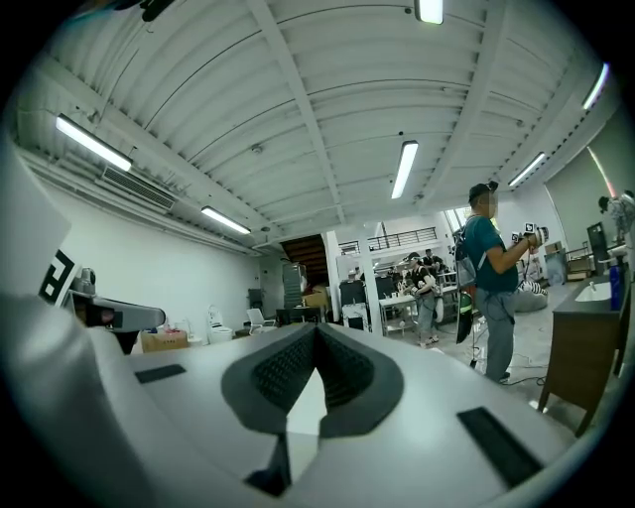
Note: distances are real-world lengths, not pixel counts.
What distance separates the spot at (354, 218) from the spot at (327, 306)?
About 222.0 cm.
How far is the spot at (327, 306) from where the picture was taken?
About 351.0 cm.
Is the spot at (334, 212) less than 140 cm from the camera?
No.
